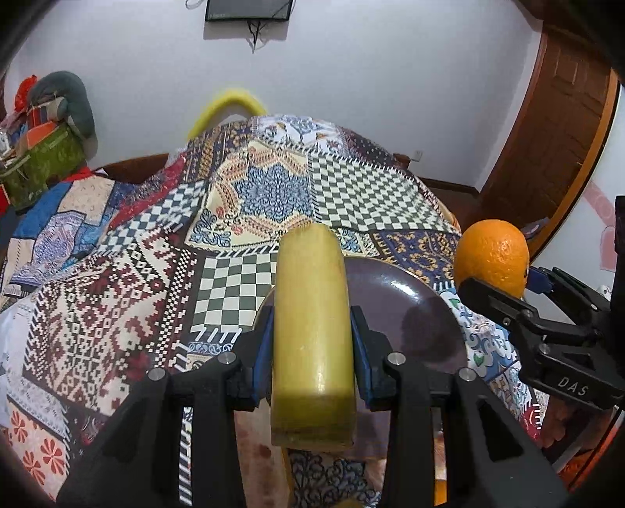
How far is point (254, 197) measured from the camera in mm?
333

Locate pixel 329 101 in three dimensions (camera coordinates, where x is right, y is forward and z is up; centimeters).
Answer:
(8.8, 114.9, 84.0)

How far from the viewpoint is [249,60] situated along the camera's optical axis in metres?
0.88

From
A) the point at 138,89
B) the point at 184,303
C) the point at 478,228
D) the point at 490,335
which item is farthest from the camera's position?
the point at 138,89

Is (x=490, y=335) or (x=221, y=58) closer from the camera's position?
(x=490, y=335)

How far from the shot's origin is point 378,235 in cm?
34.2

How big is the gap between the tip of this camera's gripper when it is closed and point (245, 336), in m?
0.05

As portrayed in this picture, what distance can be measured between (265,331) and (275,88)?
4.270ft

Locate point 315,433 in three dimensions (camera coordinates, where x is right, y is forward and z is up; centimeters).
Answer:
(0.1, 7.1, -6.7)

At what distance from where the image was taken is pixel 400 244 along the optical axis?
0.33 metres

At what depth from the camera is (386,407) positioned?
0.06 meters

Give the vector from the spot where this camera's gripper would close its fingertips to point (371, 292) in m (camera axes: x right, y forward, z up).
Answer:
(0.058, 0.101, -0.005)

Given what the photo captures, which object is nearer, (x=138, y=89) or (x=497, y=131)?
(x=138, y=89)

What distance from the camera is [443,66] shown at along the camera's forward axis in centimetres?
100.3

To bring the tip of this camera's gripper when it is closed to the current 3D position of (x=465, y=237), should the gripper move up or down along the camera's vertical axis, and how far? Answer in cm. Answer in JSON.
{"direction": "up", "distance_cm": 4.4}

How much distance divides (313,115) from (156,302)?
1319 mm

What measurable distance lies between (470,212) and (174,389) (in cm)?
213.3

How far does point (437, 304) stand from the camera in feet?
0.73

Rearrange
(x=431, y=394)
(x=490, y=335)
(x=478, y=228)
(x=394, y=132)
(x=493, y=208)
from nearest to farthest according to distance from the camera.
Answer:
(x=431, y=394), (x=478, y=228), (x=490, y=335), (x=394, y=132), (x=493, y=208)

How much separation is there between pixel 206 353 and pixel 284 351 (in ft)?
0.36

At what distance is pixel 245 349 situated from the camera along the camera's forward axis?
84 mm

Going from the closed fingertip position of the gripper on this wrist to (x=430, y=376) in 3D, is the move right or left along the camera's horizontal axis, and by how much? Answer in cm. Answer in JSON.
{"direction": "right", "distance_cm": 4.1}

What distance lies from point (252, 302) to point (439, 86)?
168.3 centimetres

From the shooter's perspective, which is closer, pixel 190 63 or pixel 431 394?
pixel 431 394

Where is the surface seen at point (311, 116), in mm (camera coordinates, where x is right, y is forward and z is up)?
(-8, 1203, 765)

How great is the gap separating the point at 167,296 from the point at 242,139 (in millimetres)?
349

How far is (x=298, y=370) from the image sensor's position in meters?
0.08
